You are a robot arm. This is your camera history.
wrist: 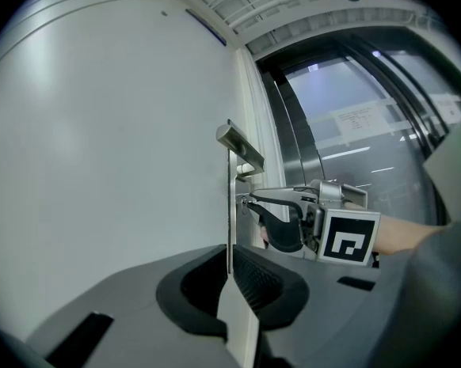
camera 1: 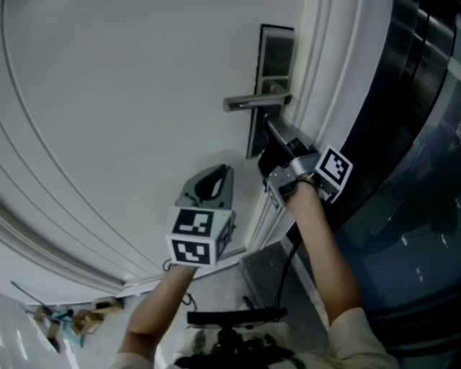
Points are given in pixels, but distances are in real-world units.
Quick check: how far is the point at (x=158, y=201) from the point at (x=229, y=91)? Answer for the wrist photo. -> 39.0 centimeters
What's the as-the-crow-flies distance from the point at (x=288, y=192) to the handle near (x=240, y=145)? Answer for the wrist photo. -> 9.7 centimeters
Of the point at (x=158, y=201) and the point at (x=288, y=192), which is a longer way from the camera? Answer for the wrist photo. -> the point at (x=288, y=192)
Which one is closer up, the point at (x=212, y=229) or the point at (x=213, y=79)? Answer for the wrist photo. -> the point at (x=212, y=229)
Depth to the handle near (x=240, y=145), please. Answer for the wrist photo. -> 16.1 centimeters
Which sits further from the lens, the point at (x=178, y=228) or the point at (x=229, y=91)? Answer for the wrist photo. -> the point at (x=229, y=91)
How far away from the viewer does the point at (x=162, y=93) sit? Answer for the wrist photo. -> 14.4 centimeters
